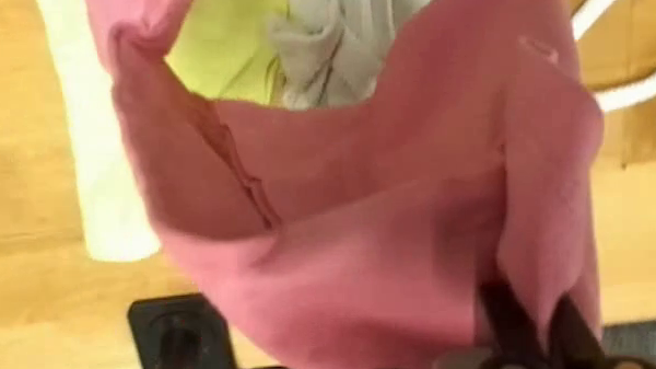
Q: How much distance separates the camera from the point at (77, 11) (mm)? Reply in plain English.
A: The estimated depth of the point at (77, 11) from the camera is 553 mm.
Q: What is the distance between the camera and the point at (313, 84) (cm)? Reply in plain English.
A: The distance between the lens and the point at (313, 84) is 55.5 cm.
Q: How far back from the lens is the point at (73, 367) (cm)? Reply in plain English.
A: The camera sees the point at (73, 367) at a depth of 69.8 cm.
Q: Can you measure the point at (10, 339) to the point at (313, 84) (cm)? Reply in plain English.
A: The vector from the point at (10, 339) to the point at (313, 84) has a length of 34.7 cm.
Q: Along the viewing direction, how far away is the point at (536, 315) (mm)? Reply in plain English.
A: From where the picture was taken, the point at (536, 315) is about 152 mm away.
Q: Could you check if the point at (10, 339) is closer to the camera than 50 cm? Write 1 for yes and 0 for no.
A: 0
